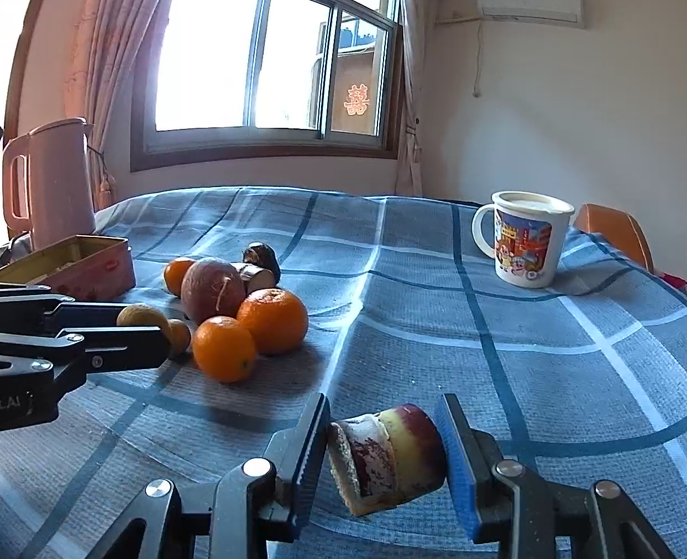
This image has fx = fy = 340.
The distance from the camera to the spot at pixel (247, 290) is 10.0 inches.
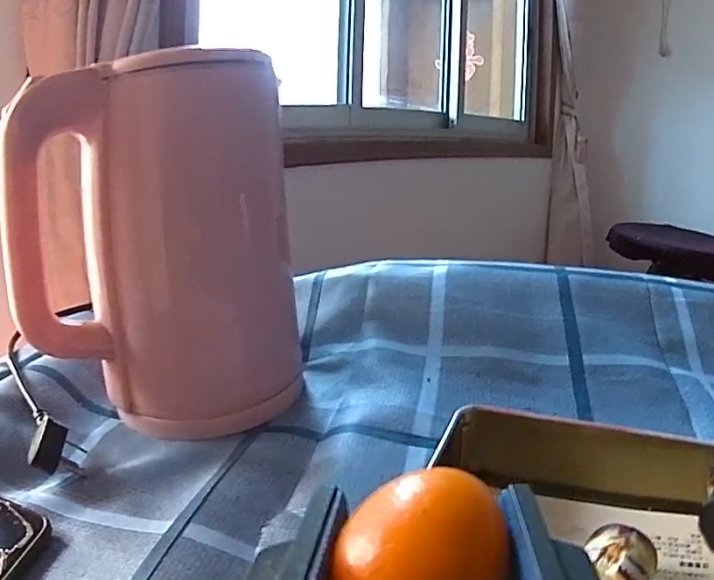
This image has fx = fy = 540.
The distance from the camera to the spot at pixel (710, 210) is 81.6 inches.
